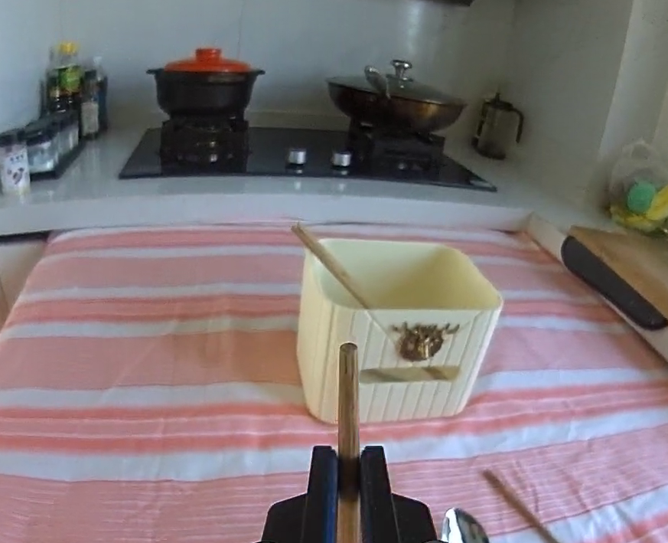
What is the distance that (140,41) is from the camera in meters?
1.059

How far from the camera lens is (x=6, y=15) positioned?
63.7cm

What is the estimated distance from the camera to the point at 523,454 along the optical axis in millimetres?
398

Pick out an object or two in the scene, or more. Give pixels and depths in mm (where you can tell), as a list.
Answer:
- metal spoon (465, 534)
- striped tablecloth (132, 446): 351 mm
- cream ribbed utensil holder (393, 384): 396 mm
- dark-tipped chopstick (347, 400): 135 mm
- single chopstick (536, 522): 327 mm

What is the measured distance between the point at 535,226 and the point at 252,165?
56.0cm

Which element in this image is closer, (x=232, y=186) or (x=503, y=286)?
(x=503, y=286)

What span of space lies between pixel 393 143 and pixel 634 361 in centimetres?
67.5

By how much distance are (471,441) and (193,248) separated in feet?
1.535

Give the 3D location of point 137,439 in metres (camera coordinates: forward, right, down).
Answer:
(0.358, -0.168, 0.138)

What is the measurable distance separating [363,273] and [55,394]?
328 millimetres

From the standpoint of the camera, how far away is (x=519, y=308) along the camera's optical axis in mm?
637

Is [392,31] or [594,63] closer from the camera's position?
[594,63]

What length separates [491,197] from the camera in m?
0.920

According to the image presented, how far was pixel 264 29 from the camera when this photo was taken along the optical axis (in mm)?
1135

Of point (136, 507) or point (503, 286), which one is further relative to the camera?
point (503, 286)

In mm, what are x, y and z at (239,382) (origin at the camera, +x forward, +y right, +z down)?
(436, -91, 104)

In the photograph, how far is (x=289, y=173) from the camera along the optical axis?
0.859 metres

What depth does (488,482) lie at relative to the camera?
363mm
